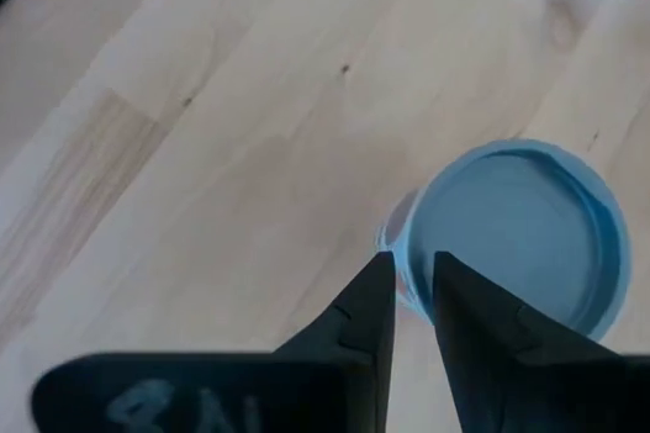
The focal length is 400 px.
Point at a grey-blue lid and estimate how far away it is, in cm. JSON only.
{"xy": [518, 210], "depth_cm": 11.7}
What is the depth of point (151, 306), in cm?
17.4
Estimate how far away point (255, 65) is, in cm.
19.0
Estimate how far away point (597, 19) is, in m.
0.216
